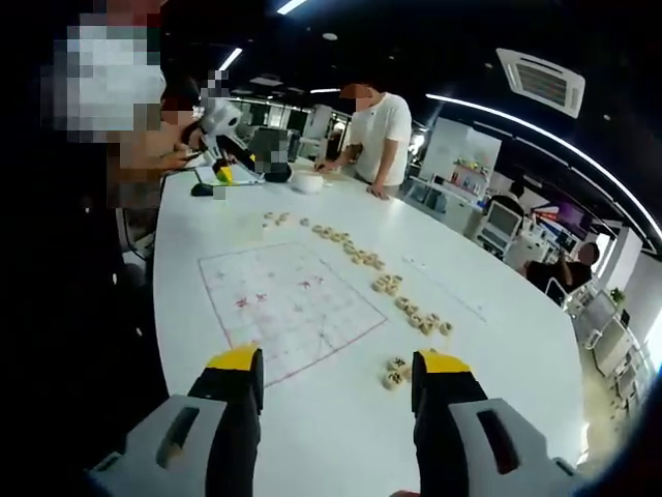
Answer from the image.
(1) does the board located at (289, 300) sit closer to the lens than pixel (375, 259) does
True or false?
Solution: true
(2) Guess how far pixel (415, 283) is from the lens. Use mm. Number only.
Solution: 482
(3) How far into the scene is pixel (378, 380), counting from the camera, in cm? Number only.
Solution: 24.9
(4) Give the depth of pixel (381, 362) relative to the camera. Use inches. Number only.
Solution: 10.9
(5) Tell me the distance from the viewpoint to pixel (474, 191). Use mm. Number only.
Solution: 3195
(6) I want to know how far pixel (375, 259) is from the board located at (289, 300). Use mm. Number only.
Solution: 258
